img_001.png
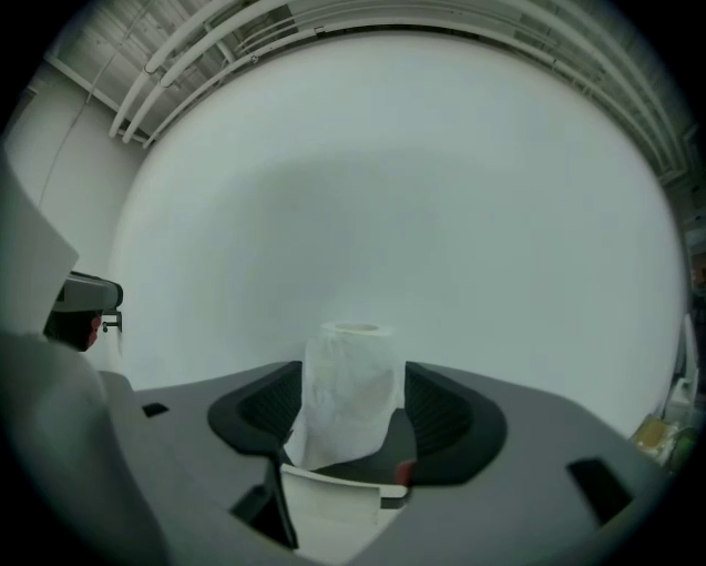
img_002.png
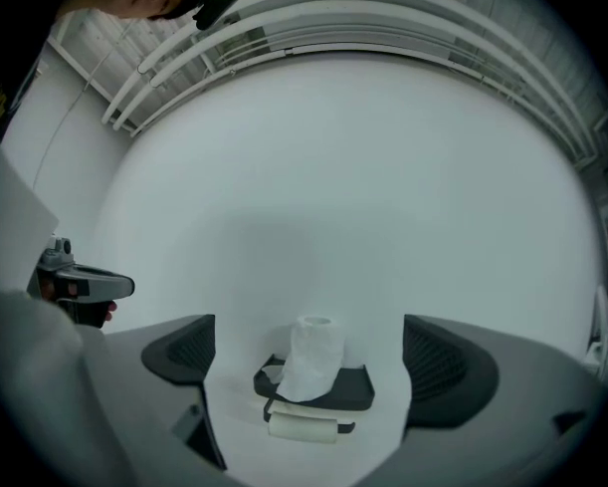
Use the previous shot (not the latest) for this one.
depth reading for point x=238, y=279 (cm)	22
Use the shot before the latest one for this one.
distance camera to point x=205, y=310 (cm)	23
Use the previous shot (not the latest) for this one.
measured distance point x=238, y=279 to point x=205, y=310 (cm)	10
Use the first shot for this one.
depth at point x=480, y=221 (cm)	17
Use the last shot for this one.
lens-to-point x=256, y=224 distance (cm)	32
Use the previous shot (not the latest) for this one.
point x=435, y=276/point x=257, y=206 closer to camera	point x=435, y=276
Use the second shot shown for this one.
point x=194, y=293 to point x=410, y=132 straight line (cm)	71
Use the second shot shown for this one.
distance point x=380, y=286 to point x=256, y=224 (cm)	28
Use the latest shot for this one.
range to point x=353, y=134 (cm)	34
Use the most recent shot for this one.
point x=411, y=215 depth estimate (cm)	26
